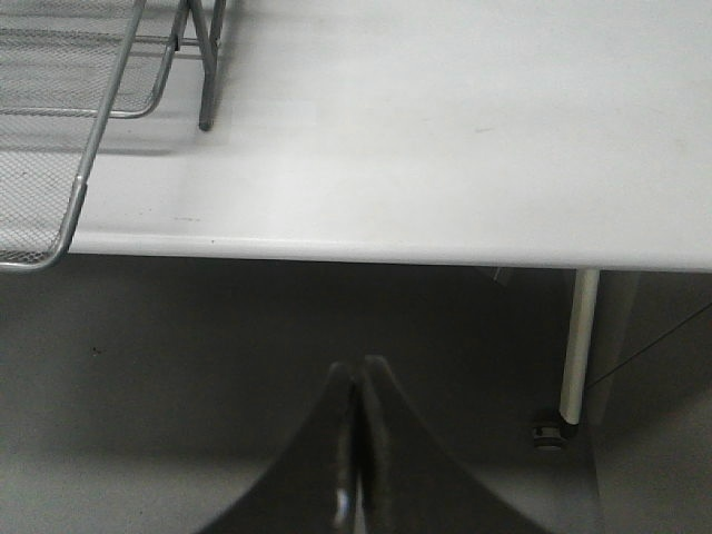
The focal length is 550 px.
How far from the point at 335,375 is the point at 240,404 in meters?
1.055

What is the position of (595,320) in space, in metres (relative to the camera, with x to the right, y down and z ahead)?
(0.420, 0.115, 0.953)

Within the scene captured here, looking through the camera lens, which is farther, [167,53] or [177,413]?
[177,413]

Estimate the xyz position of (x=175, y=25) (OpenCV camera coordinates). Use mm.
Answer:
(-141, -182, 439)

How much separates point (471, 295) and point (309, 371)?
15.27 inches

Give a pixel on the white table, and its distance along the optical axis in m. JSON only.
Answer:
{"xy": [444, 124], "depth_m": 0.491}

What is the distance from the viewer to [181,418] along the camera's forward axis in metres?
1.087

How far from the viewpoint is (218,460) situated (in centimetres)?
105.3

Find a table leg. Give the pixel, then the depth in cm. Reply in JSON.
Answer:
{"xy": [577, 346], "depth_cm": 95.7}

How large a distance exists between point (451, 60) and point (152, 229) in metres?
0.316

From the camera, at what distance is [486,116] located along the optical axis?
0.496 metres

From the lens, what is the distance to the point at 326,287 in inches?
47.61

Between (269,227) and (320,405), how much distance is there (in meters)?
0.355

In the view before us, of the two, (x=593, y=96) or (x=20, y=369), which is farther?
(x=20, y=369)

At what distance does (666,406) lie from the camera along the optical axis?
0.713 metres

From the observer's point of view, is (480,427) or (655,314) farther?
(480,427)

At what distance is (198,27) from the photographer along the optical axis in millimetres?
467

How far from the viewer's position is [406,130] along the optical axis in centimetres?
48.7

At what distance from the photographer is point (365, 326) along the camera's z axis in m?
1.172
